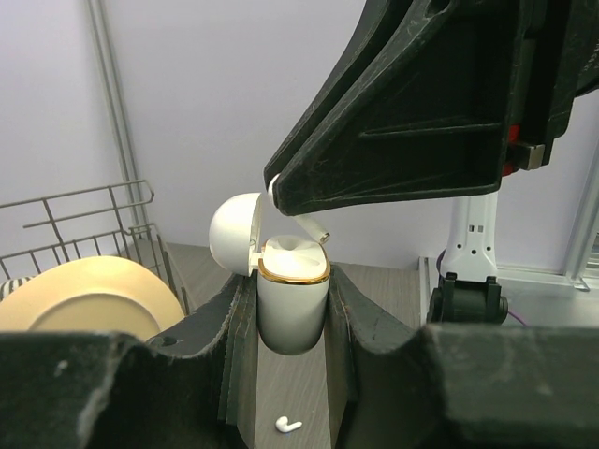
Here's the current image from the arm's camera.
In this photo, of the spot at x=380, y=55 and the spot at x=172, y=151, the one closer to the camera is the spot at x=380, y=55.
Between the spot at x=211, y=86 and the spot at x=423, y=195, the one closer to the camera is the spot at x=423, y=195.
Along the camera's viewing axis, the spot at x=418, y=104 is 5 inches out.
The estimated distance from the spot at x=530, y=112 to the spot at x=423, y=195 is 2 inches.
From where the picture was taken, the spot at x=530, y=112 is about 5 inches away.
